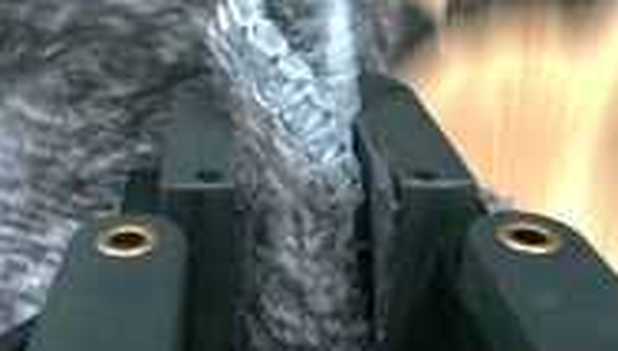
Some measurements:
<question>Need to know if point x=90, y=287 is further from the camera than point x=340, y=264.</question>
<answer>Nope.</answer>
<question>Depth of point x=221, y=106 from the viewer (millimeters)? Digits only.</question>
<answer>97</answer>
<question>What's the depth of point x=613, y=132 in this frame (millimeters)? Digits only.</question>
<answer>323</answer>
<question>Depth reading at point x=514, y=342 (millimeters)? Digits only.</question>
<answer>65</answer>
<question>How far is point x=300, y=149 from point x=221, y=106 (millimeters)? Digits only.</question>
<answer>16</answer>
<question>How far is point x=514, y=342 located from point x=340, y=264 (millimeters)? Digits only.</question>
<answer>28</answer>
